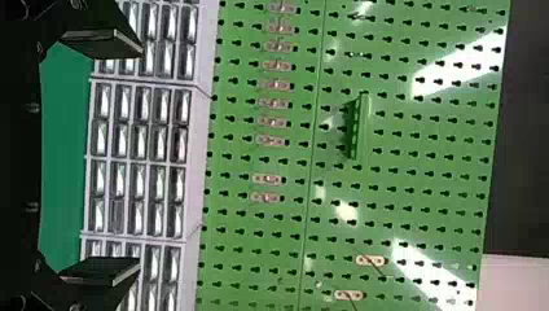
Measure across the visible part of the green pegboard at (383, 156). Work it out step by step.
Actual span ≈ 76.2 cm
Edges: (210, 144), (491, 164)
Span in the image = sqrt((491 - 210)^2 + (164 - 144)^2) = 282 px
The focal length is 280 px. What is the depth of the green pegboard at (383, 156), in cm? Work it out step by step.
Distance from the camera = focal length * actual span / span in the image = 280 * 76.2 / 282 = 75.7 cm
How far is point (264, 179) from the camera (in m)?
0.747
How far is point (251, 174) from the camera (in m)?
0.746
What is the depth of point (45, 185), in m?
0.490
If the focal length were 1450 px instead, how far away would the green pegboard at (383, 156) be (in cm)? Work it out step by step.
Distance from the camera = focal length * actual span / span in the image = 1450 * 76.2 / 282 = 391.8 cm
